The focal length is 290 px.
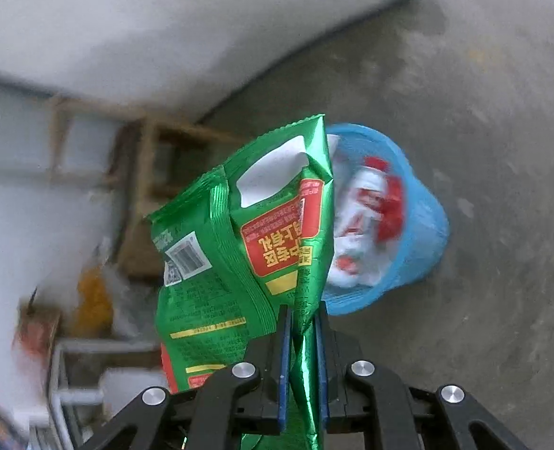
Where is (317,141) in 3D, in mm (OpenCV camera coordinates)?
(17, -37, 125)

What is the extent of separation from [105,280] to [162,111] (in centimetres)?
93.6

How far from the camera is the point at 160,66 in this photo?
0.97 meters

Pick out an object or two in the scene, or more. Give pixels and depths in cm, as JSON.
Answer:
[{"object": "blue trash basket", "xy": [425, 224], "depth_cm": 34.7}, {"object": "concrete floor", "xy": [540, 213], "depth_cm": 30.0}, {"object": "green snack bag", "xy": [251, 233], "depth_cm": 13.7}]

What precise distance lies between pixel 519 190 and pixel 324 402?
1.496 feet

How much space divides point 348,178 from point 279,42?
2.075 feet

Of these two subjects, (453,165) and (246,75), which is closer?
(453,165)

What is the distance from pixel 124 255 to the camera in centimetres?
82.7

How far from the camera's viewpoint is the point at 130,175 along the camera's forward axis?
67.2cm

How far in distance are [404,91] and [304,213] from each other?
556 mm

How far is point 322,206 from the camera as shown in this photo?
0.359ft

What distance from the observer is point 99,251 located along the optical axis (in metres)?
1.92

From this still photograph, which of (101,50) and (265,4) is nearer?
(265,4)

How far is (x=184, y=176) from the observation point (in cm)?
149.3

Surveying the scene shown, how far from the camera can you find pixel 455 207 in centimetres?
42.3

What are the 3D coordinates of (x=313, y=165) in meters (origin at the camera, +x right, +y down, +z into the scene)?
(0.015, -0.025, 0.120)

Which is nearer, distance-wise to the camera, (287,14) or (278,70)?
(287,14)

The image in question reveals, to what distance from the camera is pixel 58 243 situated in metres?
1.74
